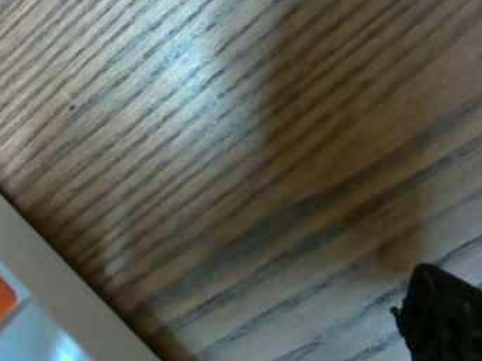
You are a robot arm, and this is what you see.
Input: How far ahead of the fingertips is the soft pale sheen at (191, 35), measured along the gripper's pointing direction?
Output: 3.3 cm
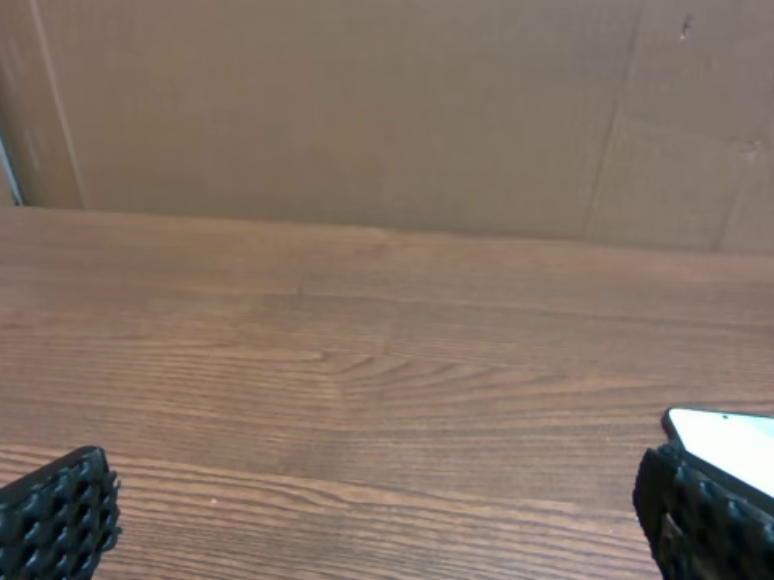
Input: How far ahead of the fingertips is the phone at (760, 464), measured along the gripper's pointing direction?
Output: 16.0 cm
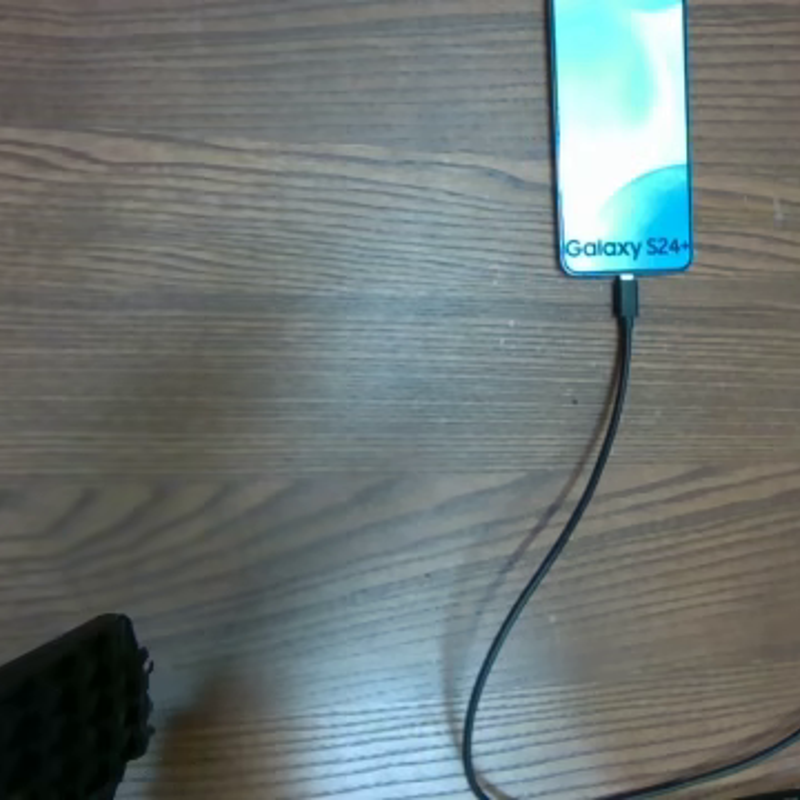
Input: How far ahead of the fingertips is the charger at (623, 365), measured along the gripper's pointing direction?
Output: 28.6 cm
